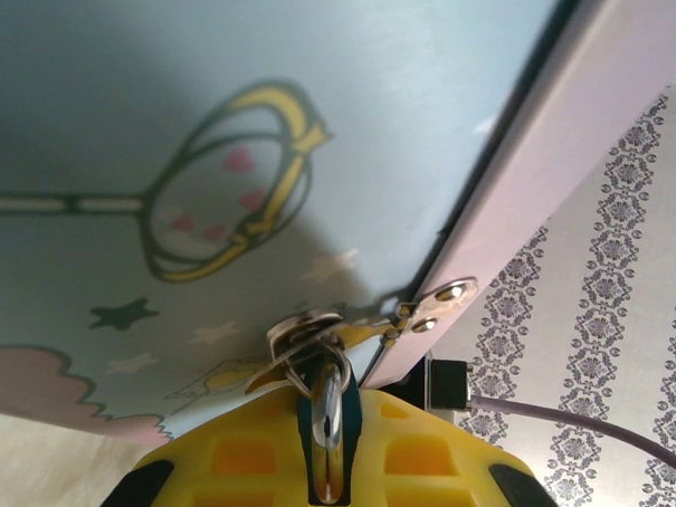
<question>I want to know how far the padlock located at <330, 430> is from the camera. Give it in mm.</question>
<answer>Approximately 60 mm.</answer>
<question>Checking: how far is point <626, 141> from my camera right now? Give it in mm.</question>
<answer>677 mm from the camera.</answer>
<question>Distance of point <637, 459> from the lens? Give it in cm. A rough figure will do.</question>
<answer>That's 64 cm.</answer>
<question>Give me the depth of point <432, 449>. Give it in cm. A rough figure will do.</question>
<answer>Depth: 7 cm.</answer>
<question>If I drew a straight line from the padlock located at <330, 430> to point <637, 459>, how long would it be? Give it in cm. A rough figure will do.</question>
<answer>About 77 cm, straight-line.</answer>
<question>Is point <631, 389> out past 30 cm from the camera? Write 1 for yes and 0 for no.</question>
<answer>1</answer>
